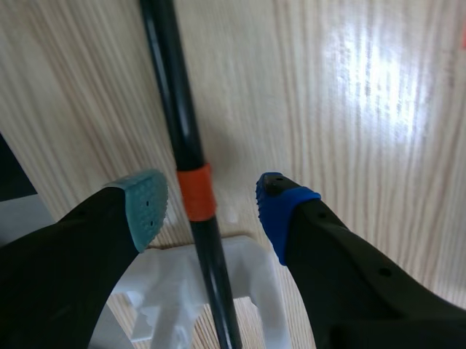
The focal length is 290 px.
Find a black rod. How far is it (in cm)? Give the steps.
Pixel: (178, 117)
Edge pixels: (177, 177), (209, 170)
Apparent size = sqrt((209 - 177)^2 + (177 - 170)^2) = 33 px
Physical size ≈ 1.2 cm
Depth = focal length * physical size / apparent size = 290 * 1.2 / 33 = 10.5 cm
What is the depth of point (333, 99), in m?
0.120
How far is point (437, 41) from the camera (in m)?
0.111
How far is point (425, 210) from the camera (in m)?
0.147
